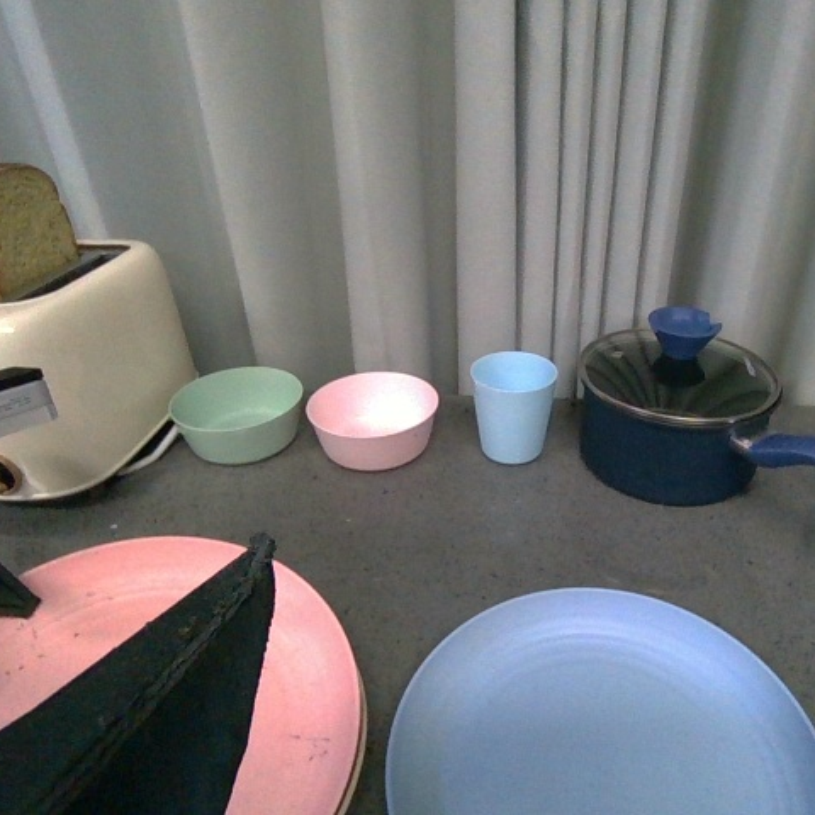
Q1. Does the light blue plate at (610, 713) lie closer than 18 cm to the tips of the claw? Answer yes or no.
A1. No.

